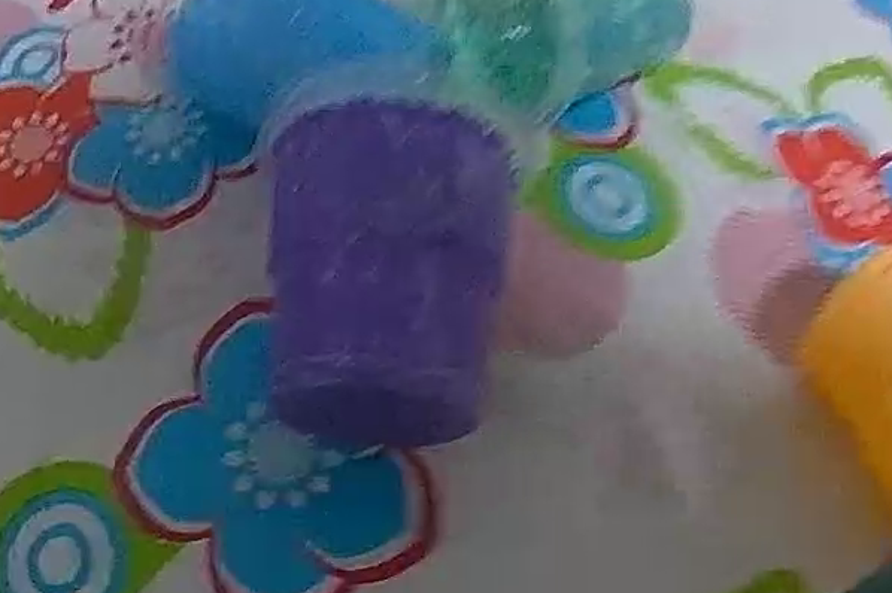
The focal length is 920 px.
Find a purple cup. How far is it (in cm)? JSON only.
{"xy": [393, 189], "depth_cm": 21.3}
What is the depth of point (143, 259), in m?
0.278
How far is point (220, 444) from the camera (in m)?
0.249
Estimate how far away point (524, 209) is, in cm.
29.2
